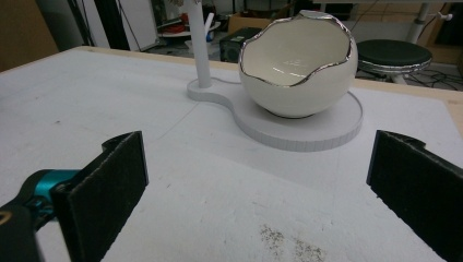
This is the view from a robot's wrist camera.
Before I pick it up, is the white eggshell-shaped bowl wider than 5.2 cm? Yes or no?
yes
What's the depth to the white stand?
27.3 cm
